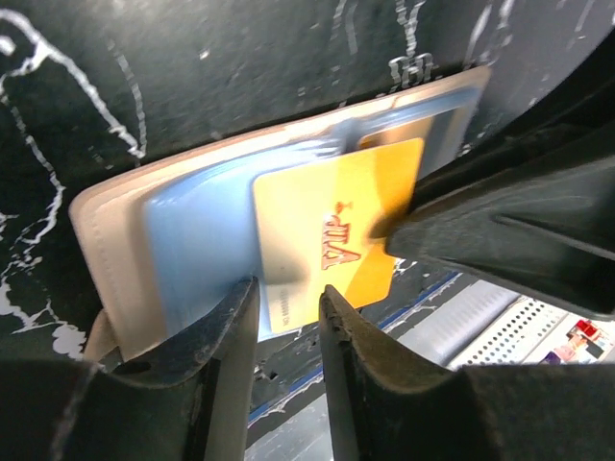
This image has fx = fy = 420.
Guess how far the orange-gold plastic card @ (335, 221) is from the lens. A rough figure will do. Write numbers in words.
one hundred forty-one millimetres
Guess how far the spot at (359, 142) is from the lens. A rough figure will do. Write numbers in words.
one hundred thirty-two millimetres
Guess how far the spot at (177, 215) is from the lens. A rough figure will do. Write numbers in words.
one hundred six millimetres
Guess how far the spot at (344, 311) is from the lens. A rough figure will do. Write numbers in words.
one hundred seven millimetres
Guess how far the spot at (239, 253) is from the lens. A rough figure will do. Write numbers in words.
one hundred thirty millimetres
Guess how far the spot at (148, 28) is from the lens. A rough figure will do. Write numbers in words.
seventy-eight millimetres
